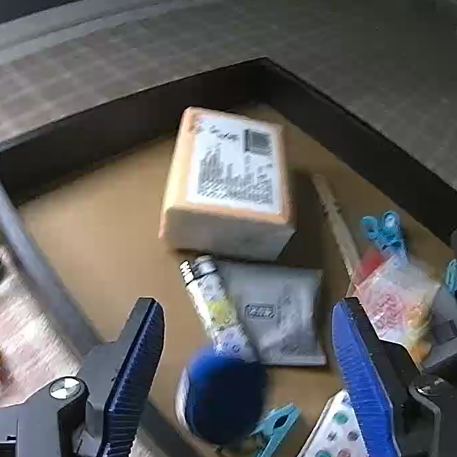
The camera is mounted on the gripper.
Input: How wide do my fingers need to spread to hold the box near 227,201?
Output: Around 0.083 metres
Input: The box near 227,201 is how far from the camera?
Output: Around 0.267 metres
